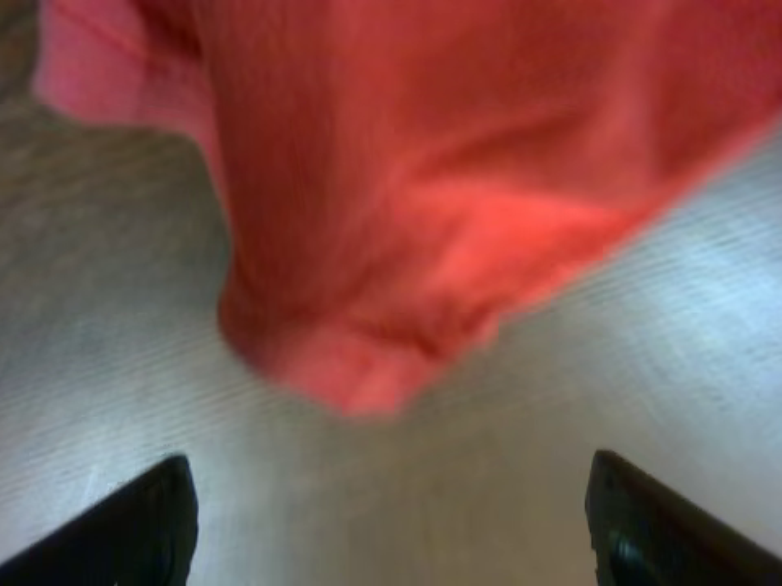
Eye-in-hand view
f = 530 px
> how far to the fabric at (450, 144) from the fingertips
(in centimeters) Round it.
6 cm
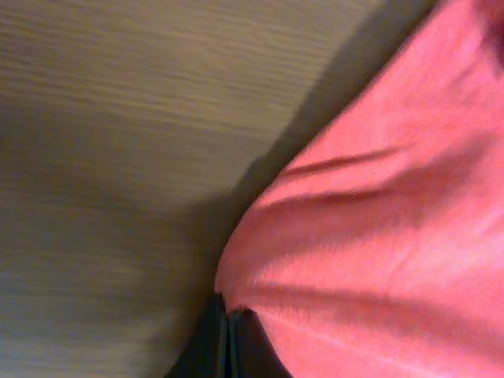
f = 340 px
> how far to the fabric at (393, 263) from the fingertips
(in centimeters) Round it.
6 cm
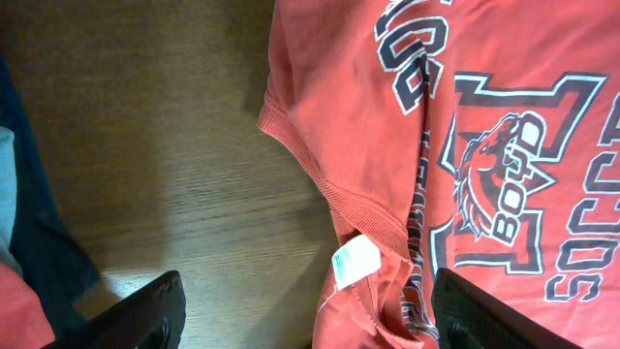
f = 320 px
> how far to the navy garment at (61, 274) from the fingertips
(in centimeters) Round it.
17 cm
